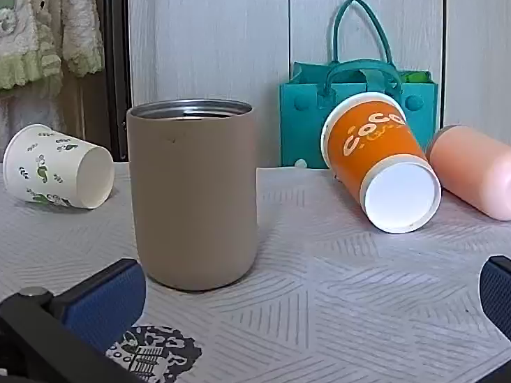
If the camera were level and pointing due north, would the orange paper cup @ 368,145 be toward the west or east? east
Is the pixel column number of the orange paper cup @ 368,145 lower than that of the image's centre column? no
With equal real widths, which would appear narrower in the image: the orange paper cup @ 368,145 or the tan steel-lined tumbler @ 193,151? the orange paper cup
